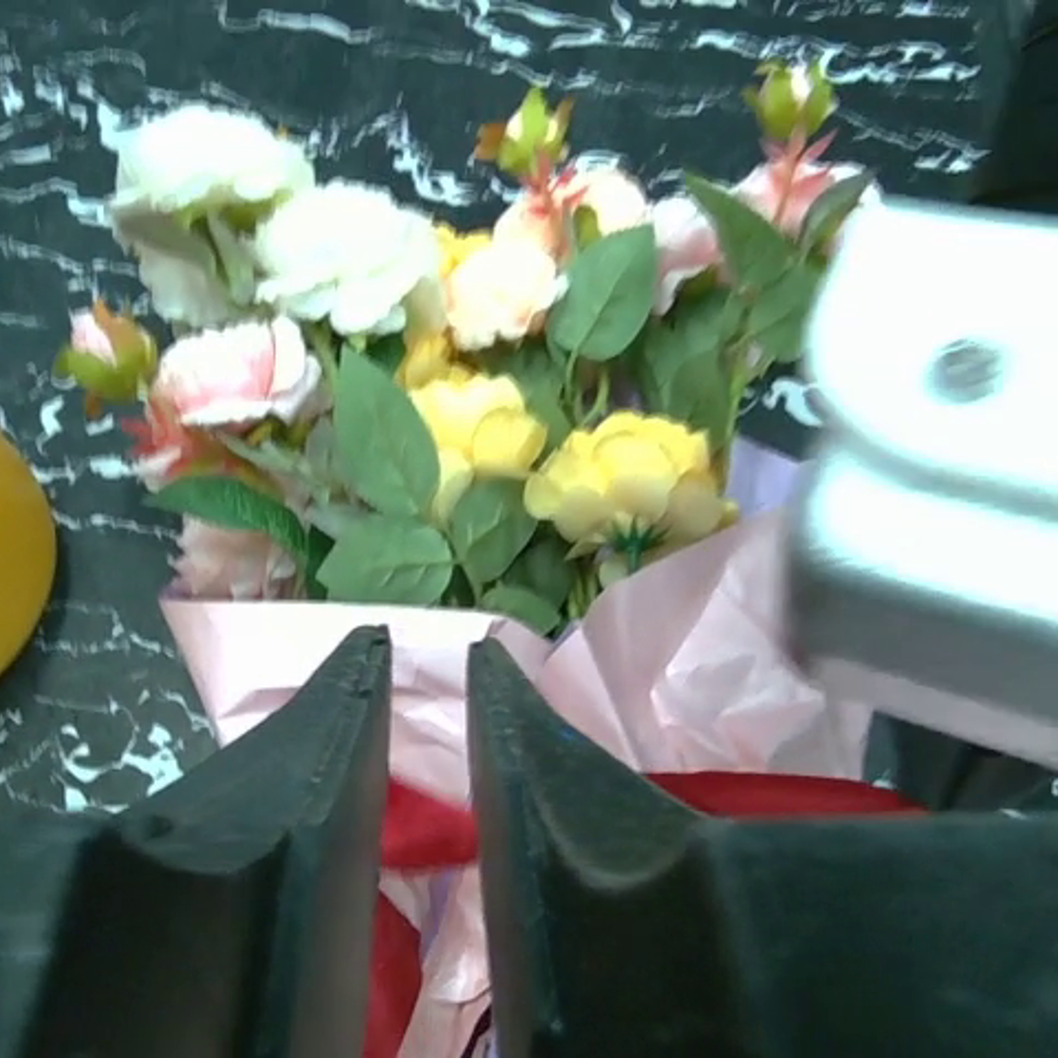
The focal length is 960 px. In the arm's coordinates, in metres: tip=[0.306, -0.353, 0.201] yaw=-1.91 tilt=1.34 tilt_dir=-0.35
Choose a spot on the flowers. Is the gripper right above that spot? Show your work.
Flowers: pixel (492, 422)
Where the gripper would land: (402, 840)
Gap right in the image ≈ 0.026 m
Gap up in the image ≈ 0.119 m
Image right, in the arm's axes = (cos(yaw), sin(yaw)) = (cos(-1.91), sin(-1.91)) = (-0.333, -0.943)
Image up, in the arm's axes = (-sin(yaw), cos(yaw)) = (0.943, -0.333)
Move = gap right * image right + gap up * image up = 0.026 * (-0.333, -0.943) + 0.119 * (0.943, -0.333) = (0.104, -0.064) m
Target = tip + move = (0.306, -0.353) + (0.104, -0.064) = (0.410, -0.417) m
Distance to move = sqrt(0.104^2 + (-0.064)^2) = 0.122 m
Lined up (within 0.02 m)? 0.122 >= 0.02, so no
